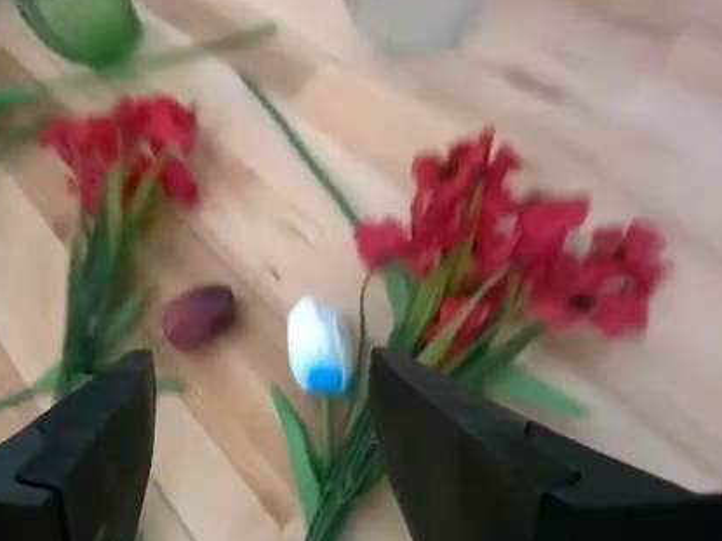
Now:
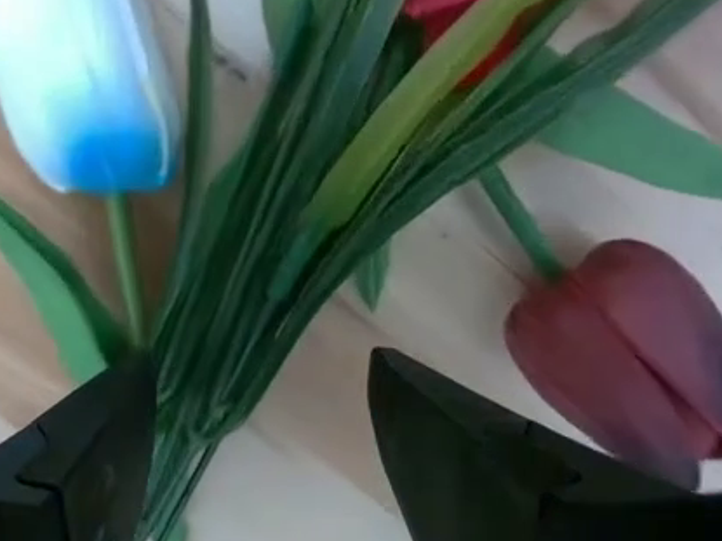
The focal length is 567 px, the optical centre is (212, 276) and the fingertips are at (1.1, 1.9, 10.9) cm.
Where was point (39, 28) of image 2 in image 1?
[307, 332]
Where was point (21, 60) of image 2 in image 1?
[300, 341]
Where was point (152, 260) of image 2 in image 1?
[336, 428]
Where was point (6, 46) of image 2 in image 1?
[294, 335]
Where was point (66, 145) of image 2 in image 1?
[308, 372]
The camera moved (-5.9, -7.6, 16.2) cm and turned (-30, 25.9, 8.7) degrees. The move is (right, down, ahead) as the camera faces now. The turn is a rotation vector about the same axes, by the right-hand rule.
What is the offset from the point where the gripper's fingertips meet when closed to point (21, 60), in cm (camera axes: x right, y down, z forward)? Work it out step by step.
In image 1: (300, 341)
Lens distortion: small
Without the rotation = (300, 341) rotated by (30, -25.9, -8.7) degrees = (13, 28)
Parallax in y = 28 - 60 = -32 px
Pixels from centre = 28 - 276 = -248 px
Depth = (focal length · move down - pixels from centre · move ahead) / parallax = (567 · (-7.6) - (-248) · 16.2) / (-32) = (-4309.2 - (-4017.6)) / (-32) = -291.6 / (-32) = 9.1 cm
Right of the camera = (x - centre x) · depth / focal length = (21 - 212) · 9.1 / 567 = -3.1 cm
Down from the camera = (y - centre y) · depth / focal length = (60 - 276) · 9.1 / 567 = -3.5 cm
From the fingertips = (right, down, depth) - fingertips = (-3.1, -3.5, 9.1) - (1.1, 1.9, 10.9) = (-4.2, -5.4, -1.8) cm
If I closed now, would that point be between the fingertips? no
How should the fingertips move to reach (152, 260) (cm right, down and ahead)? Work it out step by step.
In image 1: (336, 428)
Lens distortion: small
Without the rotation = (336, 428) rotated by (30, -25.9, -8.7) degrees = (68, 120)
Parallax in y = 120 - 260 = -140 px
Pixels from centre = 120 - 276 = -156 px
Depth = (focal length · move down - pixels from centre · move ahead) / parallax = (567 · (-7.6) - (-156) · 16.2) / (-140) = (-4309.2 - (-2527.2)) / (-140) = -1782 / (-140) = 12.7 cm
Right of the camera = (x - centre x) · depth / focal length = (152 - 212) · 12.7 / 567 = -1.3 cm
Down from the camera = (y - centre y) · depth / focal length = (260 - 276) · 12.7 / 567 = -0.4 cm
From the fingertips = (right, down, depth) - fingertips = (-1.3, -0.4, 12.7) - (1.1, 1.9, 10.9) = (-2.4, -2.3, 1.8) cm
If I closed now, would that point be between the fingertips? no
